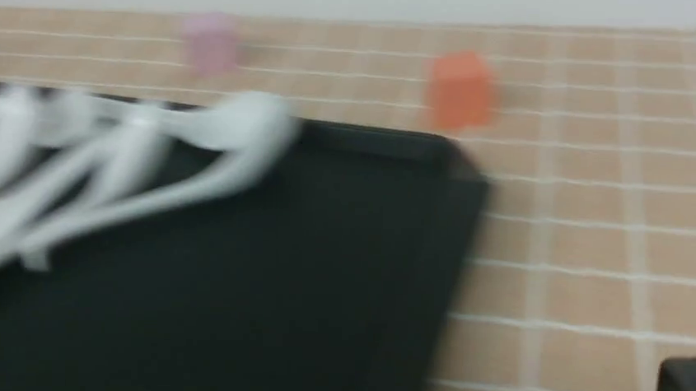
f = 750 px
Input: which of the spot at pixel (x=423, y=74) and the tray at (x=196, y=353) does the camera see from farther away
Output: The spot at pixel (x=423, y=74)
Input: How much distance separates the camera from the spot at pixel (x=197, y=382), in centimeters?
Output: Roughly 33.1 cm
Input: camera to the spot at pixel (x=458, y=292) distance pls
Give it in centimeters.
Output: Roughly 34.3 cm
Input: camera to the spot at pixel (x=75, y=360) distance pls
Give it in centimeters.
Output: Roughly 34.9 cm
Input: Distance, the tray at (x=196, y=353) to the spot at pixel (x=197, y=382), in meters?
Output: Roughly 0.018 m
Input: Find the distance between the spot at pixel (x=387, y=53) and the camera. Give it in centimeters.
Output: Roughly 61.8 cm
